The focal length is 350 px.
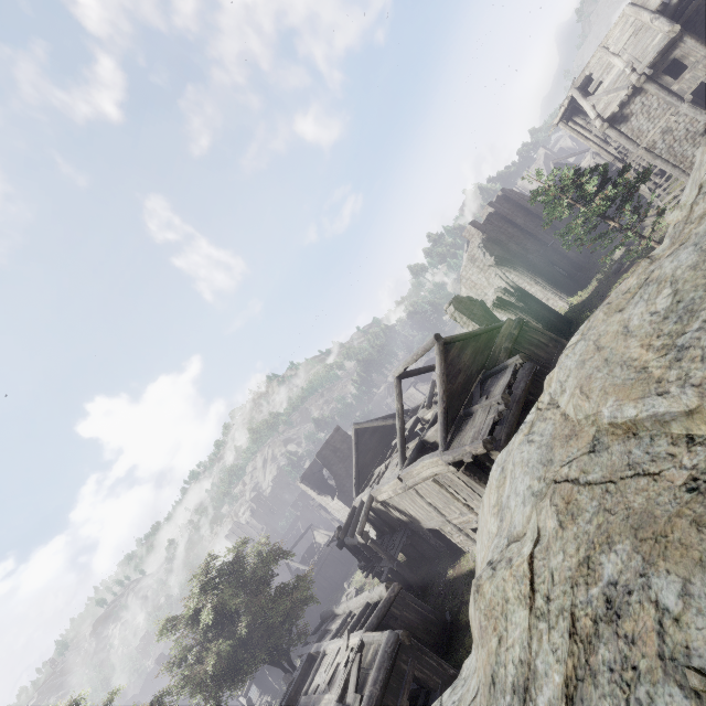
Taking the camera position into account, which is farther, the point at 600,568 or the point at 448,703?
the point at 448,703

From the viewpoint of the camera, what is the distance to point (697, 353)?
2.41 metres

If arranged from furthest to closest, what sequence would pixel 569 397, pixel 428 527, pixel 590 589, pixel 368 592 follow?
1. pixel 428 527
2. pixel 368 592
3. pixel 569 397
4. pixel 590 589

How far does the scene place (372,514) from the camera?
24.0 m

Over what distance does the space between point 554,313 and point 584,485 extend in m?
29.2

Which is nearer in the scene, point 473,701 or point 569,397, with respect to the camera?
point 473,701

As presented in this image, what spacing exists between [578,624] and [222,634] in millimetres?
26741

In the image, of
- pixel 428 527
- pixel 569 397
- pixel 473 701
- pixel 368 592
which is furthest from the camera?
pixel 428 527

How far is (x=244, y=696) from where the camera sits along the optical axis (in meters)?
29.8

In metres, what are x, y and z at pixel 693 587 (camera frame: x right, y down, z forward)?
(1.60, 1.10, 1.66)

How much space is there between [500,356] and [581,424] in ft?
47.8

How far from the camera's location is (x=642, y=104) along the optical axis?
70.4ft

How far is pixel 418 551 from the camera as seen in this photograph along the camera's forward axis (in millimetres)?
22797

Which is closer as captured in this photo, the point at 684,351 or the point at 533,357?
the point at 684,351

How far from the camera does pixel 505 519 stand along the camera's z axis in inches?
145

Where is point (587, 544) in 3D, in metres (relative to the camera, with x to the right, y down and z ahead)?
(1.51, 1.23, 2.27)

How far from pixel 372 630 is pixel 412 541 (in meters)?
9.30

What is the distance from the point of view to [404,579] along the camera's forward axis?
2178 centimetres

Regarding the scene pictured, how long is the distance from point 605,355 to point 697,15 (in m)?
32.9

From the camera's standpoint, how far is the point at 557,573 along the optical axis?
91.3 inches

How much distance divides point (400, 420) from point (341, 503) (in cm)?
1876

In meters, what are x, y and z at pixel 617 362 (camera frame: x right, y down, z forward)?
(2.37, 0.08, 3.17)

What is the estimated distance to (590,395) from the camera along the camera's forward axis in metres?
3.23
